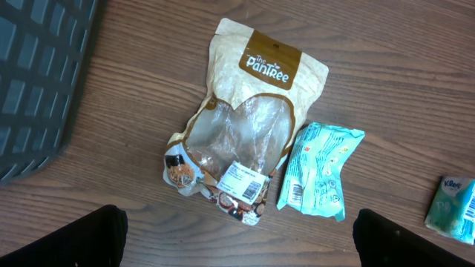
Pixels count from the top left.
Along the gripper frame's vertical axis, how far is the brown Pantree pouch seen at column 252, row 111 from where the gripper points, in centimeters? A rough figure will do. Down: 3 centimeters.
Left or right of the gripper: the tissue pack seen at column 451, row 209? Right.
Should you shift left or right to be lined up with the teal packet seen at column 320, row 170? Right.
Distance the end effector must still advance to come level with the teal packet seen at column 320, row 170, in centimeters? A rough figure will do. 17 centimeters.
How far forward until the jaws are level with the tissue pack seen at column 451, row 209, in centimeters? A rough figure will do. 16 centimeters.
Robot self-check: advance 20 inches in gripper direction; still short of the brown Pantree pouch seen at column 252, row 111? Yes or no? No.
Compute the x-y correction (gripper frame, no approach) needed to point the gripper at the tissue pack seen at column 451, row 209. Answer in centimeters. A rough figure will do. Right: 27 centimeters; down: 14 centimeters.
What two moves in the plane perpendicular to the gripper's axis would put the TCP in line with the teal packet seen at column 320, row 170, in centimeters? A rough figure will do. Right: 10 centimeters; down: 10 centimeters.
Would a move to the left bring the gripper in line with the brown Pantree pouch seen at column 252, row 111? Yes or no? No.
